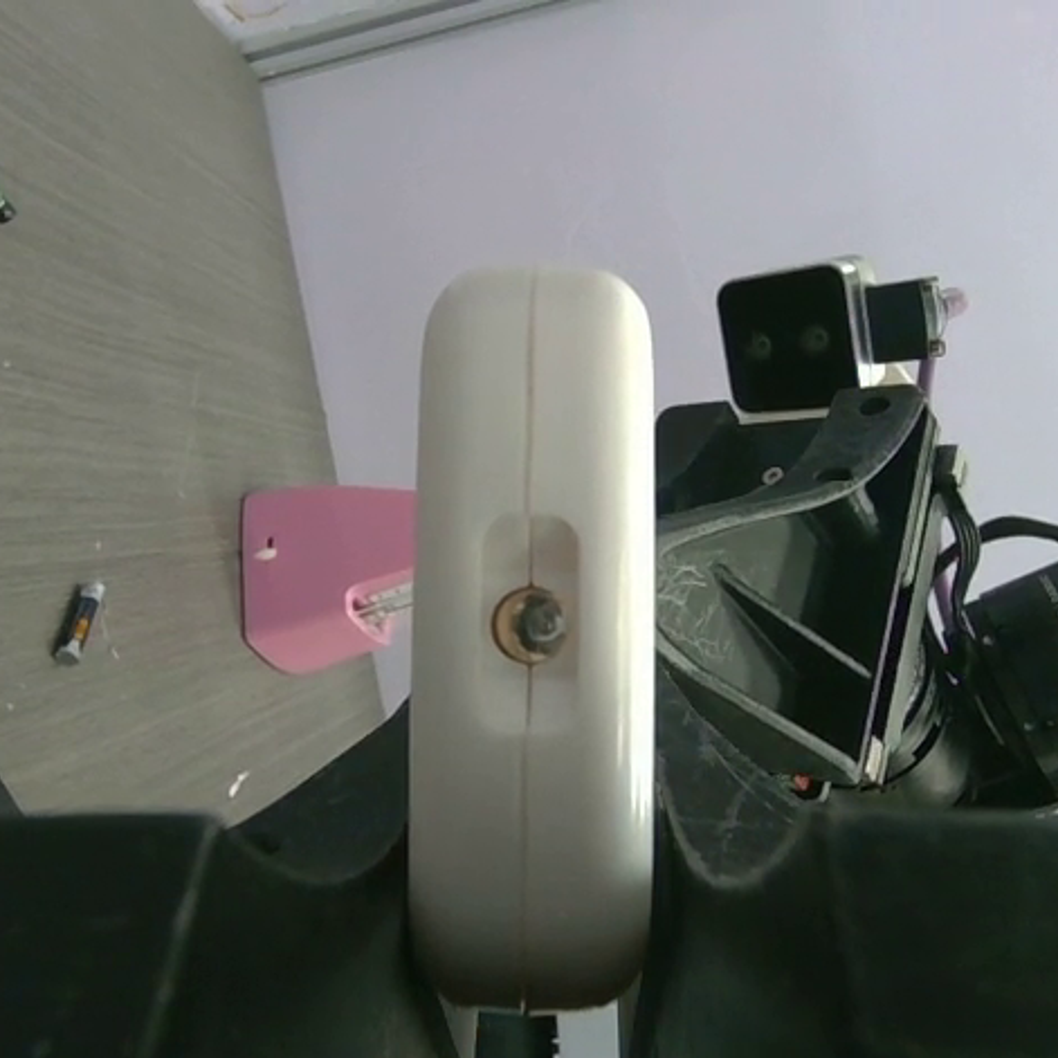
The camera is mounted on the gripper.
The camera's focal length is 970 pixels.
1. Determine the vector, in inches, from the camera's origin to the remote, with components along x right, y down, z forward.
(-0.1, -0.3, 2.8)
